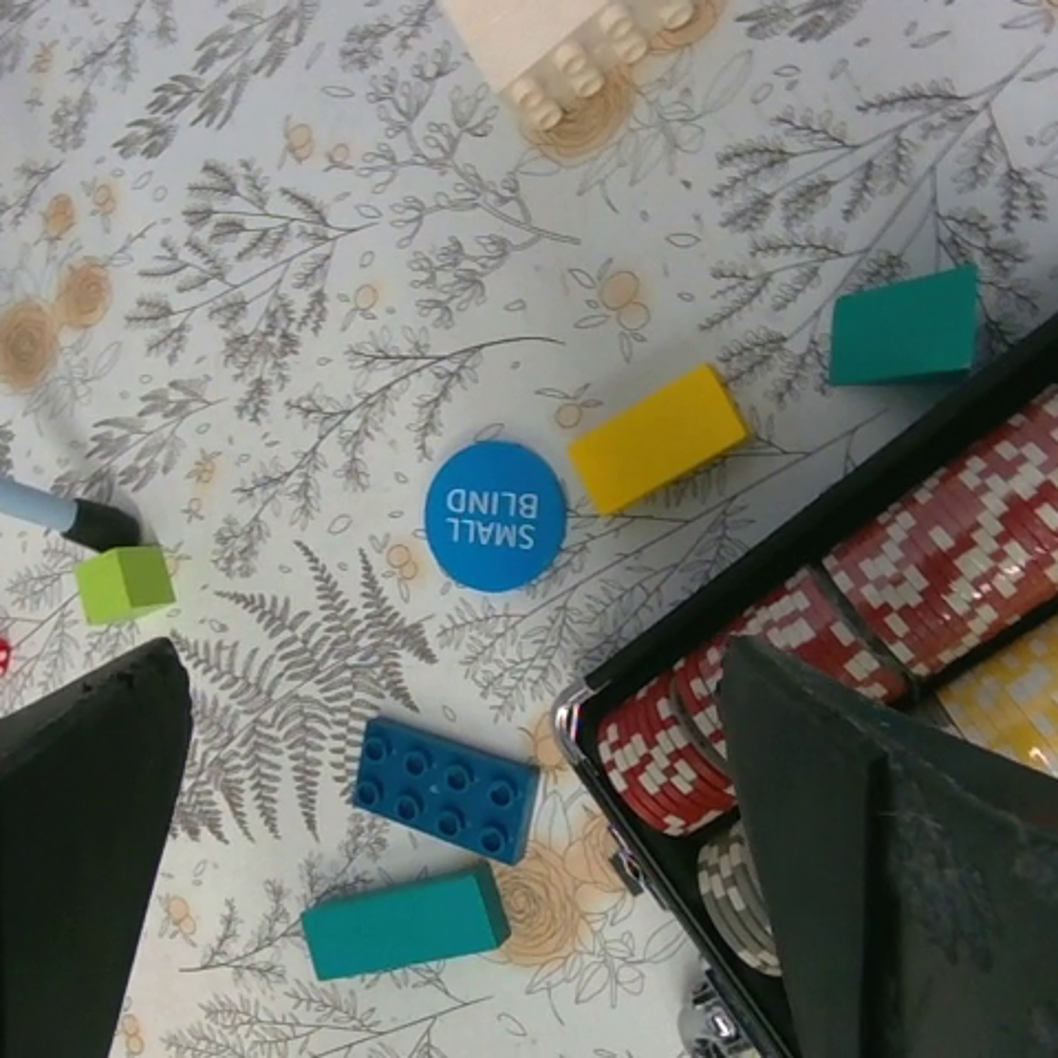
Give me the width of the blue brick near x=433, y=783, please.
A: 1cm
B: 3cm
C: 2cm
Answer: B
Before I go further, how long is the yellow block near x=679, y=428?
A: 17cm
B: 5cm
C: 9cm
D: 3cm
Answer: B
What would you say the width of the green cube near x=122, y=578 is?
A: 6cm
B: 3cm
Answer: B
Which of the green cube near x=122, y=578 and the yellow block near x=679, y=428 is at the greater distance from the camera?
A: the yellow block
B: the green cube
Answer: B
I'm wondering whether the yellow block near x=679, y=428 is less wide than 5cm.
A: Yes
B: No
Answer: A
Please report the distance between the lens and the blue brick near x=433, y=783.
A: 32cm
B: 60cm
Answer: A
